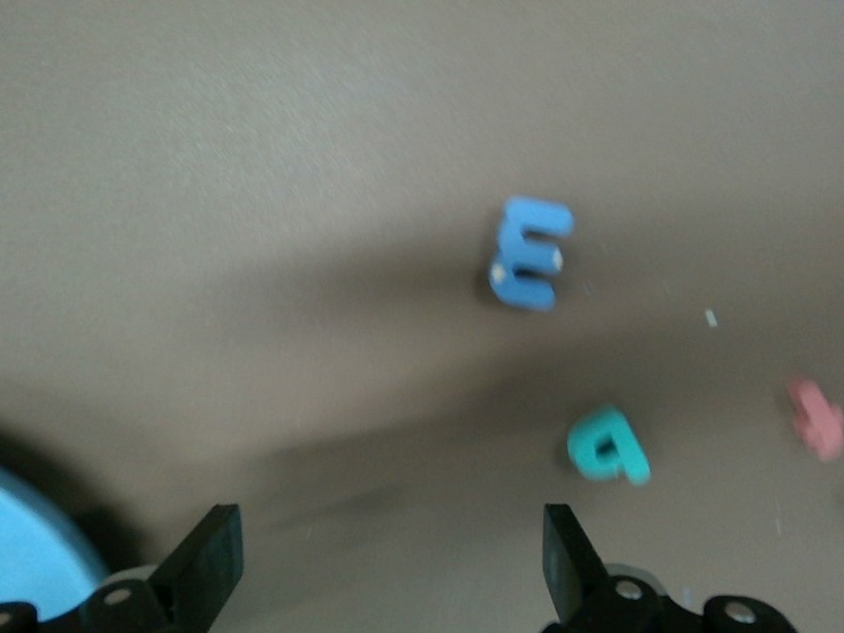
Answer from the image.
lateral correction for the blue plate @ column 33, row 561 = Left
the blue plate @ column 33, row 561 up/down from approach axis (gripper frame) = Down 3.1 cm
